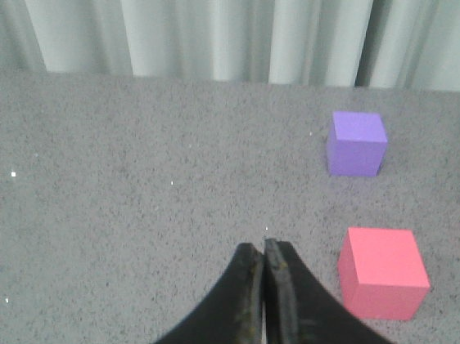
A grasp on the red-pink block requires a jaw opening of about 0.084 meters.
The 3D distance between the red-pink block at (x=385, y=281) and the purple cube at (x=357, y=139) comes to 0.196 meters.
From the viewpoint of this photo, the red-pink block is 0.338 meters away.
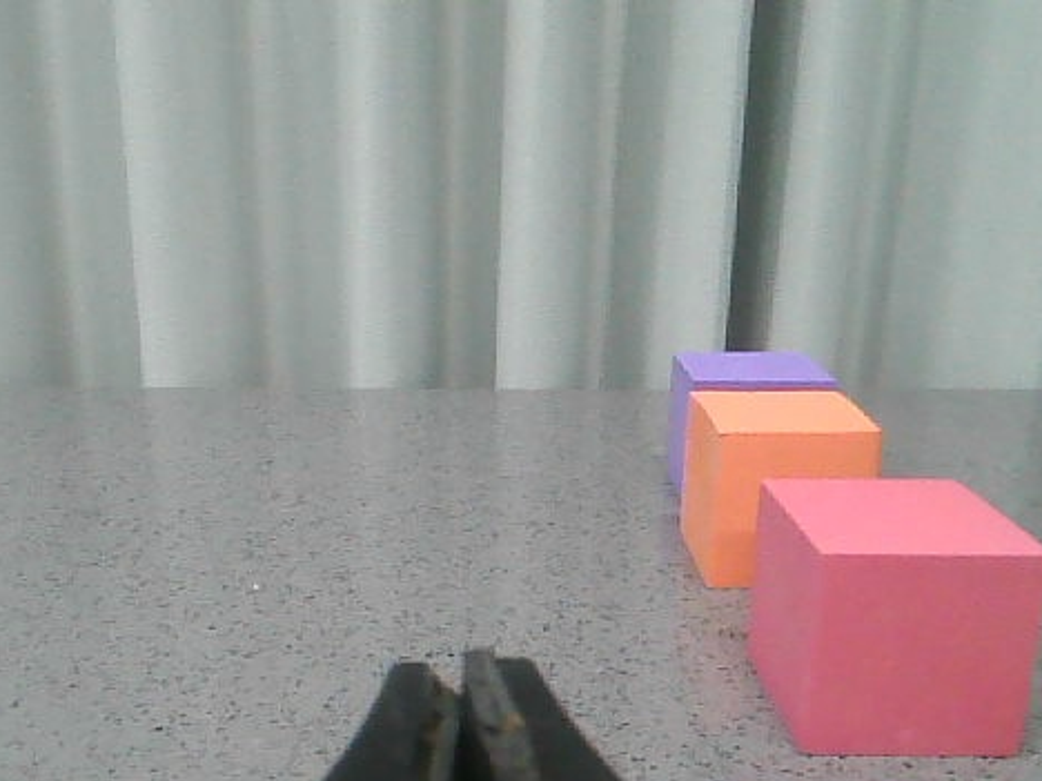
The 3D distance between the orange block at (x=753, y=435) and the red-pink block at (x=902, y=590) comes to 0.113 meters.
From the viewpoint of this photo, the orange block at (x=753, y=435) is 0.391 meters away.
